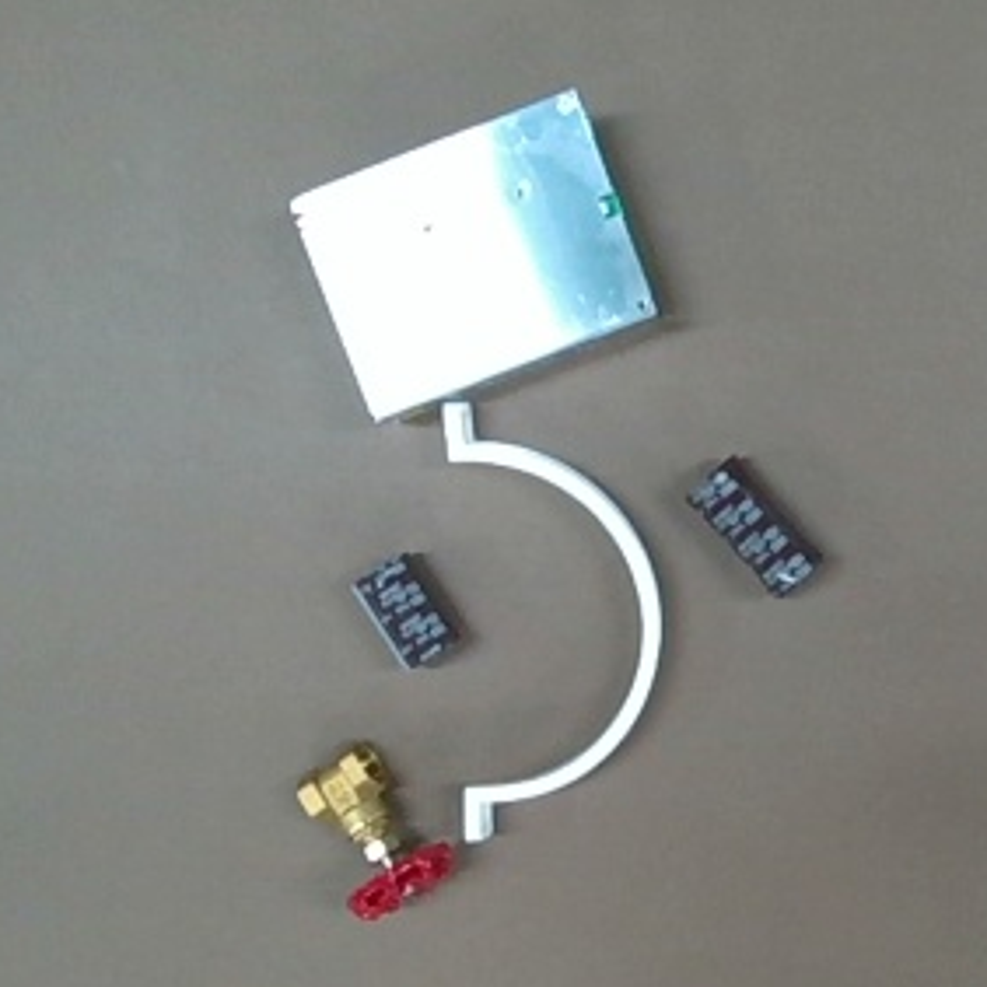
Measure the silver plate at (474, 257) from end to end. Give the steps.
Real size ≈ 12.9 cm
Edges: (334, 312), (618, 201)
Apparent size = √((618 − 334)² + (312 − 201)²) = 305 px
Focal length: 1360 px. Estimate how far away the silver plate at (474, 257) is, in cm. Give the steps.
Distance from the camera = focal length × real size / apparent size = 1360 × 12.9 / 305 = 57.5 cm
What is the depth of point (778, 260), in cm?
60.1
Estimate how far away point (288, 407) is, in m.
0.615
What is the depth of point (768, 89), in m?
0.591
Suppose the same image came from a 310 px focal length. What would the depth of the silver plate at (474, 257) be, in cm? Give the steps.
Distance from the camera = focal length × real size / apparent size = 310 × 12.9 / 305 = 13.1 cm
